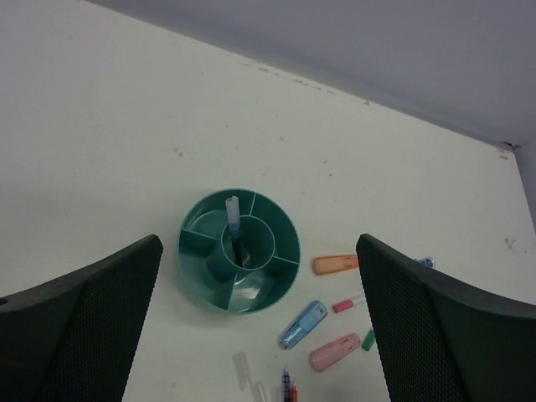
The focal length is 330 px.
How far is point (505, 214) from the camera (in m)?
0.725
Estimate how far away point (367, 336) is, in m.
0.497
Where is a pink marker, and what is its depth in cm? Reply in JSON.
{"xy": [348, 303], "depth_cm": 49.8}
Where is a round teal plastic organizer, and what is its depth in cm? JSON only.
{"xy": [248, 288], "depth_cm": 44.2}
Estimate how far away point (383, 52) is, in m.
0.629
